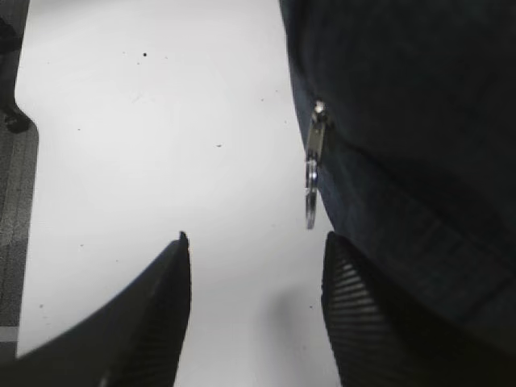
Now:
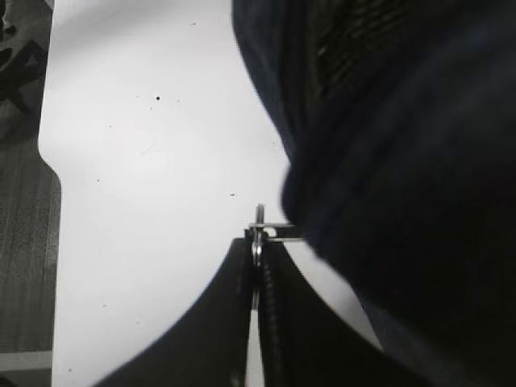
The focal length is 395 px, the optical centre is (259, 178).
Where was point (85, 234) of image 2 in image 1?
[62, 179]
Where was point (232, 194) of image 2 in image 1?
[219, 145]
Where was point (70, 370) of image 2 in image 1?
[41, 306]
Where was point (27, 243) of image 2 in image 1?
out of view
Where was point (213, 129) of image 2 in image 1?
[201, 85]
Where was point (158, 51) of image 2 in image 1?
[146, 12]
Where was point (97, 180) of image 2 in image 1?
[78, 129]
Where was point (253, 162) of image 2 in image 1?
[241, 116]
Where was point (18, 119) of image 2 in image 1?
out of view
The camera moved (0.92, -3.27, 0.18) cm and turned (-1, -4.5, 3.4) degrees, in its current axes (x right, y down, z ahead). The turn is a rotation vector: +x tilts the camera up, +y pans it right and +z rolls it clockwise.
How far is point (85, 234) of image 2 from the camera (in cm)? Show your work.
Match in image 1: (62, 179)
Lens distortion: small
Without the rotation = (62, 179) rotated by (1, 4.5, -3.4) degrees = (100, 183)
Disparity in y = 183 - 234 = -51 px
Pixels from centre = 183 - 178 = 5 px
Depth = (focal length * move down - pixels from centre * move ahead) / disparity = (395 * (-3.27) - 5 * 0.18) / (-51) = (-1291.65 - 0.9) / (-51) = -1292.55 / (-51) = 25.3 cm
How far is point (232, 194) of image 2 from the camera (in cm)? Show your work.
Match in image 1: (219, 145)
Lens distortion: small
Without the rotation = (219, 145) rotated by (1, 4.5, -3.4) degrees = (248, 140)
Disparity in y = 140 - 194 = -54 px
Pixels from centre = 140 - 178 = -38 px
Depth = (focal length * move down - pixels from centre * move ahead) / disparity = (395 * (-3.27) - (-38) * 0.18) / (-54) = (-1291.65 - (-6.84)) / (-54) = -1284.81 / (-54) = 23.8 cm
